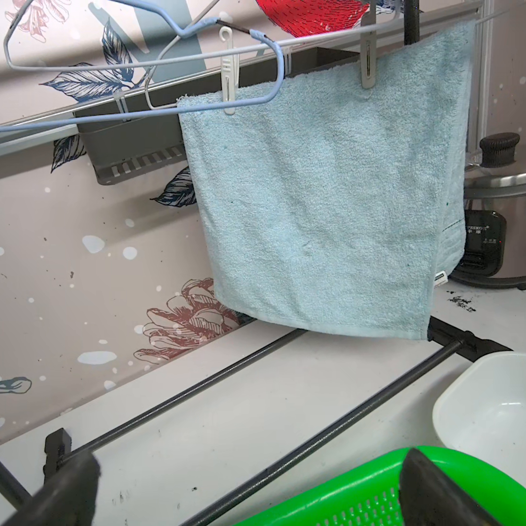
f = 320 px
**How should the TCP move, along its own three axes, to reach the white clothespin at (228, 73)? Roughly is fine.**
19 mm left, 117 mm up and 333 mm forward

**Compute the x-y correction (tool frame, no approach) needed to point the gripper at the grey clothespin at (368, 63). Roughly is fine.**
119 mm right and 123 mm up

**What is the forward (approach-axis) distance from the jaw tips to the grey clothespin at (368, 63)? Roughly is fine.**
around 308 mm

